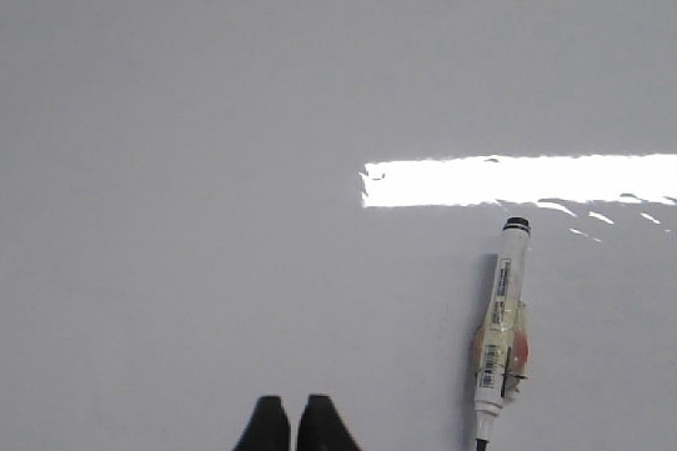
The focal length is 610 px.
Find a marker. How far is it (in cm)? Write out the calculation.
Pixel: (499, 374)
Edges: (495, 418), (517, 218)
Apparent span = √((517 − 495)² + (418 − 218)²) = 201 px
Actual span ≈ 11.5 cm
Depth = focal length × actual span ÷ apparent span = 610 × 11.5 ÷ 201 = 34.9 cm
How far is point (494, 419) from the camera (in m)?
0.321
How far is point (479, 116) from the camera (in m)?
0.418
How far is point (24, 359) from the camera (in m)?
0.347
